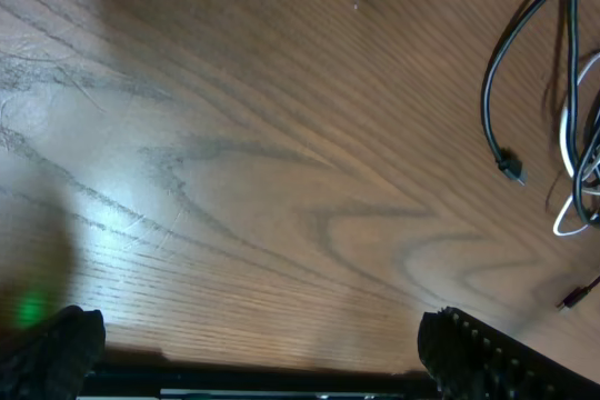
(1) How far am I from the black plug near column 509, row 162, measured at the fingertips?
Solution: 26.2cm
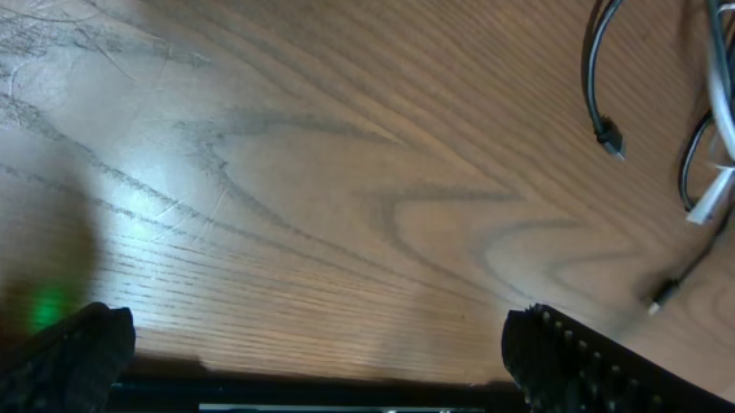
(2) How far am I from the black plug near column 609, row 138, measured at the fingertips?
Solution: 26.6cm
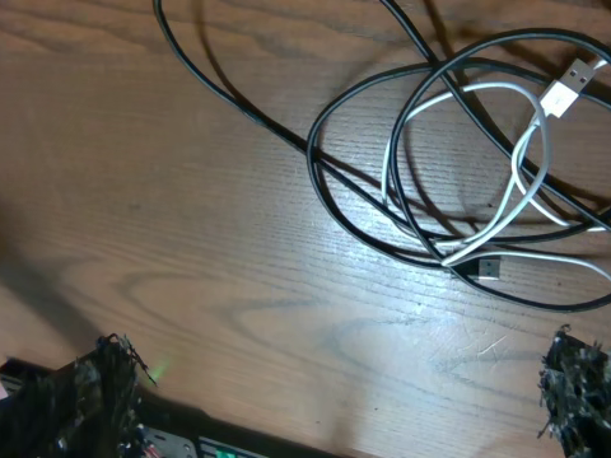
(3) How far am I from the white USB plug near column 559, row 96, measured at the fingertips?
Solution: 18.3cm
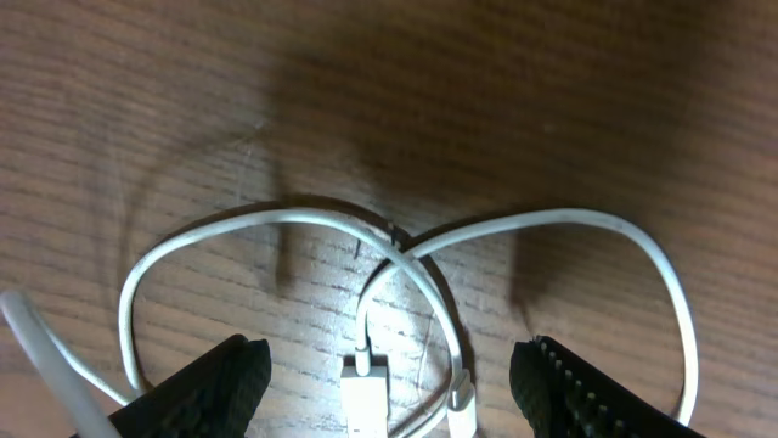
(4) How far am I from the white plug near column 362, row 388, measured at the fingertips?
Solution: 2.8cm
